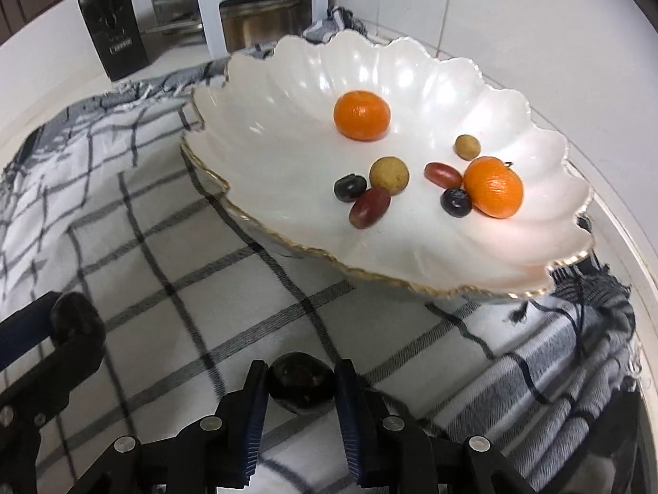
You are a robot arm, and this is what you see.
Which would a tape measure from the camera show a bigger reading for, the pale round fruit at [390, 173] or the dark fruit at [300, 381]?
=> the pale round fruit
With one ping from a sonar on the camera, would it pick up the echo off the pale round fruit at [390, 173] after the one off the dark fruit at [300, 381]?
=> yes
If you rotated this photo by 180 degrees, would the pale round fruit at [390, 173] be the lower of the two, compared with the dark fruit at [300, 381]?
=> yes
